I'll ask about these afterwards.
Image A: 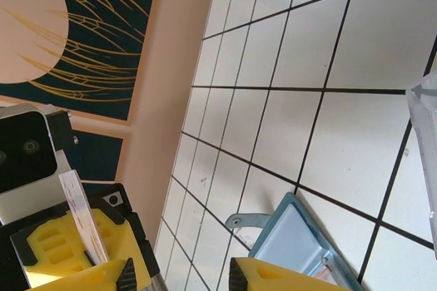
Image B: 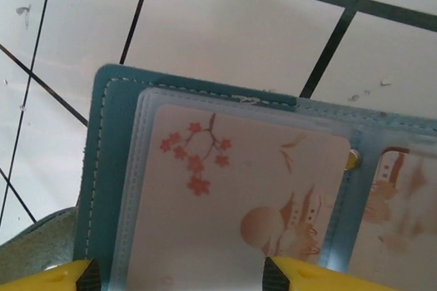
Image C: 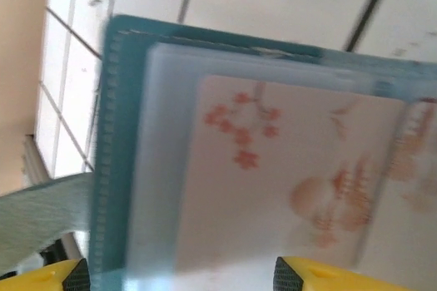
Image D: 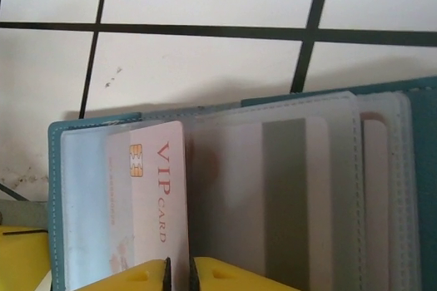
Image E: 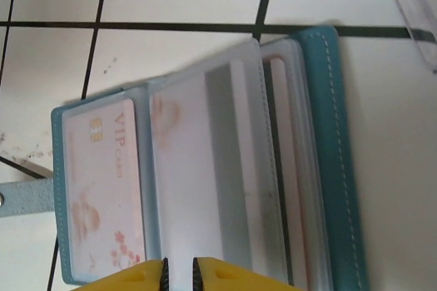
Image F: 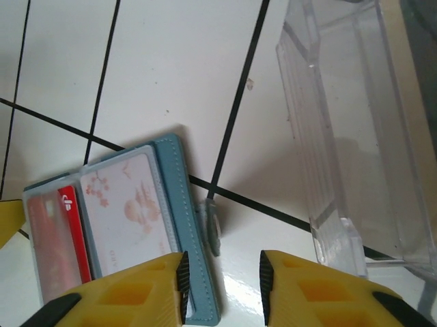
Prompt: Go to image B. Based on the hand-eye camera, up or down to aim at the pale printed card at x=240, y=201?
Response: Up.

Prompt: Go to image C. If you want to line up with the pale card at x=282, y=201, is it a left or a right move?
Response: Right.

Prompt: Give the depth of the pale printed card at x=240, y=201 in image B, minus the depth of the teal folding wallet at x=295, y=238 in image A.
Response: -23.1 cm.

